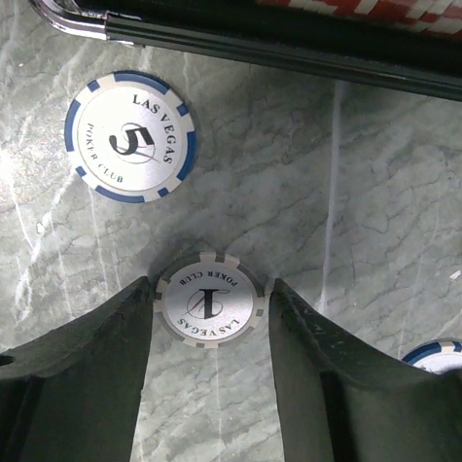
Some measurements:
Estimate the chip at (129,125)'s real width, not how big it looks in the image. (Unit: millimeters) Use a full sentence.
The chip at (129,125) is roughly 40 mm across.
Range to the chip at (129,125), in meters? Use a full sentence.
Seen from the camera, the chip at (129,125) lies at a depth of 0.127 m.
